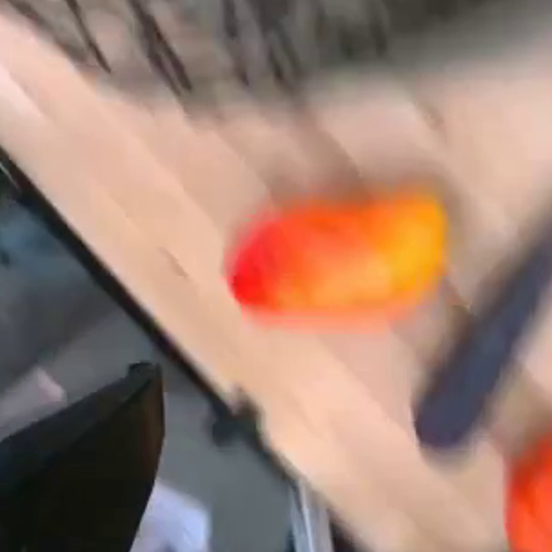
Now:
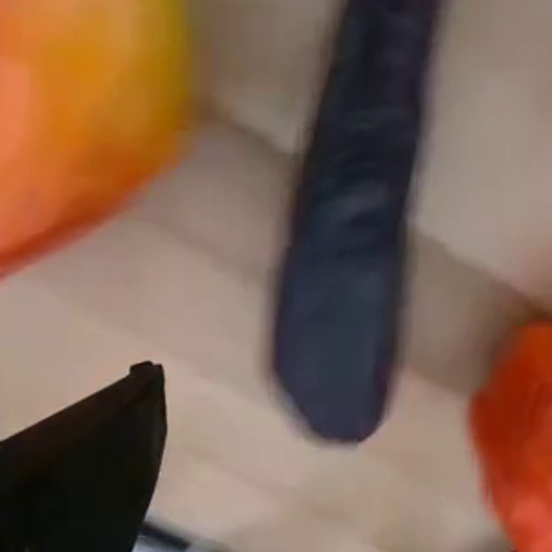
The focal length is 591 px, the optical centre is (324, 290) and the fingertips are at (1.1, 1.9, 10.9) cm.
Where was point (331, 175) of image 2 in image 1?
[490, 324]
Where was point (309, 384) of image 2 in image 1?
[434, 413]
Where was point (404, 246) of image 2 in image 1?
[508, 369]
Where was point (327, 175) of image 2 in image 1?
[493, 322]
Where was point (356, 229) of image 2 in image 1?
[491, 353]
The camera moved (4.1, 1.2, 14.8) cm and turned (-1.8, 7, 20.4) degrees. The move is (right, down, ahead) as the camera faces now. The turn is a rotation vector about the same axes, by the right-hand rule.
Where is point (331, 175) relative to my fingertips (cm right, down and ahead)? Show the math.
In image 1: (490, 324)
Lens distortion: small
With the camera's turn undone = (490, 324) rotated by (1.8, -7, -20.4) degrees = (414, 259)
Shift in y = 259 - 175 = 84 px
Pixels from centre = 259 - 290 = -31 px
Depth = (focal length × move down - pixels from centre × move ahead) / shift = (591 × 1.2 - (-31) × 14.8) / 84 = (709.2 - (-458.8)) / 84 = 1168 / 84 = 13.9 cm
Right of the camera = (x - centre x) × depth / focal length = (331 - 324) × 13.9 / 591 = 0.2 cm
Down from the camera = (y - centre y) × depth / focal length = (175 - 290) × 13.9 / 591 = -2.7 cm
From the fingertips = (right, down, depth) - fingertips = (0.2, -2.7, 13.9) - (1.1, 1.9, 10.9) = (-0.9, -4.6, 3.0) cm
Between the fingers? no
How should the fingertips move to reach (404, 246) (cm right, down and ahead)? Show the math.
In image 1: (508, 369)
Lens distortion: small
With the camera's turn undone = (508, 369) rotated by (1.8, -7, -20.4) degrees = (445, 294)
Shift in y = 294 - 246 = 48 px
Pixels from centre = 294 - 290 = 4 px
Depth = (focal length × move down - pixels from centre × move ahead) / shift = (591 × 1.2 - 4 × 14.8) / 48 = (709.2 - 59.2) / 48 = 650 / 48 = 13.5 cm
Right of the camera = (x - centre x) × depth / focal length = (404 - 324) × 13.5 / 591 = 1.8 cm
Down from the camera = (y - centre y) × depth / focal length = (246 - 290) × 13.5 / 591 = -1.0 cm
From the fingertips = (right, down, depth) - fingertips = (1.8, -1.0, 13.5) - (1.1, 1.9, 10.9) = (0.7, -2.9, 2.6) cm
Between the fingers? no
